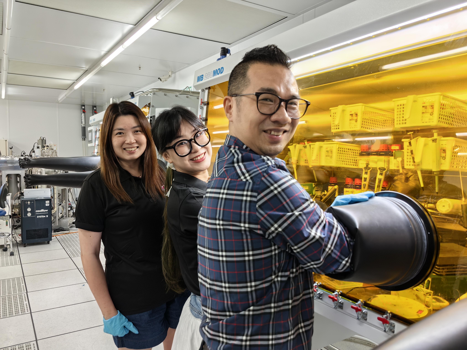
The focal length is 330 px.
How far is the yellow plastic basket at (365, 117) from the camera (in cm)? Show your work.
Endpoints: (331, 118), (394, 117)
Real size ≈ 31.6 cm
Size in the image = √((394 − 331)² + (118 − 117)²) = 63 px
Distance = focal length × real size / size in the image = 330 × 31.6 / 63 = 165.5 cm
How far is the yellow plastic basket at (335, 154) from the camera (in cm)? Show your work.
Endpoints: (303, 146), (360, 149)
Real size ≈ 31.3 cm
Size in the image = √((360 − 303)² + (149 − 146)²) = 57 px
Distance = focal length × real size / size in the image = 330 × 31.3 / 57 = 181.2 cm
